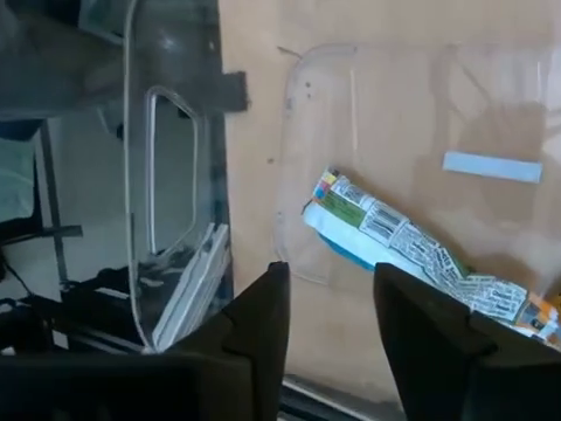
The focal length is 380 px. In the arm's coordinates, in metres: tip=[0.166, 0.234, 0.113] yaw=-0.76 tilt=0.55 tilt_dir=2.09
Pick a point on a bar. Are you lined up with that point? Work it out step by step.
Bar: pixel (411, 250)
Going straight down, the gripper lands at: (423, 207)
Gap right in the picture ~ -0.001 m
Gap up in the picture ~ -0.020 m
Picture right, in the arm's axes = (cos(yaw), sin(yaw)) = (cos(-0.76), sin(-0.76)) = (0.725, -0.689)
Picture up, in the arm's axes = (-sin(yaw), cos(yaw)) = (0.689, 0.725)
Move = gap right * picture right + gap up * picture up = -0.001 * (0.725, -0.689) + (-0.020) * (0.689, 0.725) = (-0.015, -0.014) m
Goal = tip + move = (0.166, 0.234) + (-0.015, -0.014) = (0.151, 0.220) m
Length of the move = sqrt((-0.015)**2 + (-0.014)**2) = 0.021 m
Lined up (within 0.02 m)? 0.021 >= 0.02, so no
